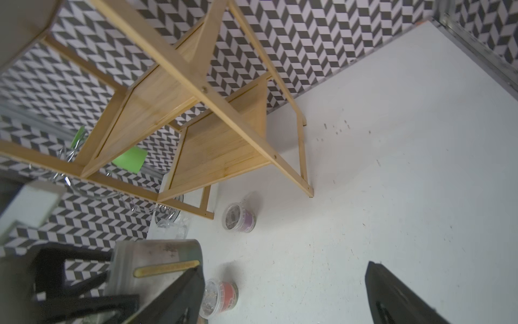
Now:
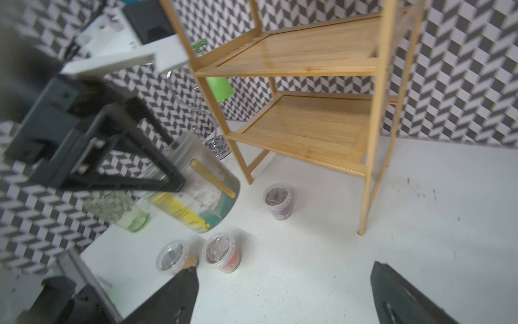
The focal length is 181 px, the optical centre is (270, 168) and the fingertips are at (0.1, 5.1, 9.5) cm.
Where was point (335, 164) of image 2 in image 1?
[247, 167]
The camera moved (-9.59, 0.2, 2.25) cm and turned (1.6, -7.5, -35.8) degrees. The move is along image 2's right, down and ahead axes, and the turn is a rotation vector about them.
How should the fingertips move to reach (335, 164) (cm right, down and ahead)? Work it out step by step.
Match in image 1: (247, 167)
Lens distortion: small
With the camera's turn undone = (247, 167) rotated by (-1.6, 7.5, 35.8) degrees = (273, 166)
Parallax in x = 273 - 335 = -62 px
Pixels from centre = 273 - 270 = 3 px
Depth = (focal length * move right - pixels from centre * move ahead) / parallax = (181 * (-9.59) - 3 * 2.25) / (-62) = (-1735.79 - 6.75) / (-62) = -1742.54 / (-62) = 28.1 cm
Right of the camera = (x - centre x) * depth / focal length = (335 - 270) * 28.1 / 181 = 10.1 cm
Down from the camera = (y - centre y) * depth / focal length = (164 - 168) * 28.1 / 181 = -0.6 cm
From the fingertips = (right, down, depth) - fingertips = (10.1, -0.6, 28.1) - (0.1, 5.1, 9.5) = (10.0, -5.7, 18.6) cm
Would the fingertips close on that exact spot? no
